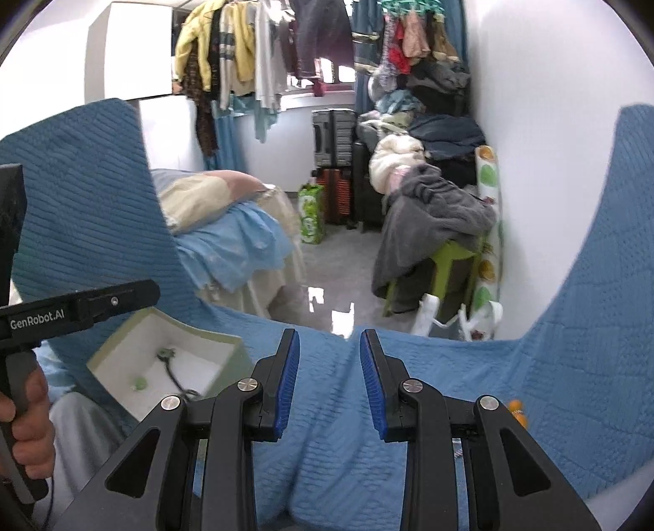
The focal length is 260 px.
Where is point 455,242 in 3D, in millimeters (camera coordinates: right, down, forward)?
(376, -70, 690)

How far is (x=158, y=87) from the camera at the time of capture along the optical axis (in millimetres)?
1512

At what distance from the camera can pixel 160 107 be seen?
1.61 metres

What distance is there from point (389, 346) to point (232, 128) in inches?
97.60

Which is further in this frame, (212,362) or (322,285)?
(322,285)

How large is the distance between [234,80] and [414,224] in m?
1.30

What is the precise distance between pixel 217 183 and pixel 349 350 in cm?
54.5

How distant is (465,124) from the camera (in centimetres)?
98.6

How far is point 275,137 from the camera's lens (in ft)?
7.15

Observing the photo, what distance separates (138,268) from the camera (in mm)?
394

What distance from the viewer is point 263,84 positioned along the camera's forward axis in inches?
41.12

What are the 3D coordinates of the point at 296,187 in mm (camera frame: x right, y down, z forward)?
(-299, -757, 2427)

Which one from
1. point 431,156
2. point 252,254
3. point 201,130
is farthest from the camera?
point 201,130

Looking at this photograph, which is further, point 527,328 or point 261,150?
point 261,150

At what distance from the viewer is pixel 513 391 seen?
317 mm

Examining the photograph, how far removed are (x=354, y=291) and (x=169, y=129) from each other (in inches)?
84.74

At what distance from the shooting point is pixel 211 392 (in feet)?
0.84

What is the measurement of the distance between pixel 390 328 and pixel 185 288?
30.95 inches

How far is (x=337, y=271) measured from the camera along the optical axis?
139.0 cm

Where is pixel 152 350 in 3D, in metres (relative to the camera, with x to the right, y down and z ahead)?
(-0.343, 0.166, 0.401)

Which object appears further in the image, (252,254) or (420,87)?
(420,87)

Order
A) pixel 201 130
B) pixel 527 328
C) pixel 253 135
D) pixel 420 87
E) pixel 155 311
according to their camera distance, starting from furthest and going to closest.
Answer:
pixel 253 135 → pixel 201 130 → pixel 420 87 → pixel 527 328 → pixel 155 311

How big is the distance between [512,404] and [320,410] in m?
0.31
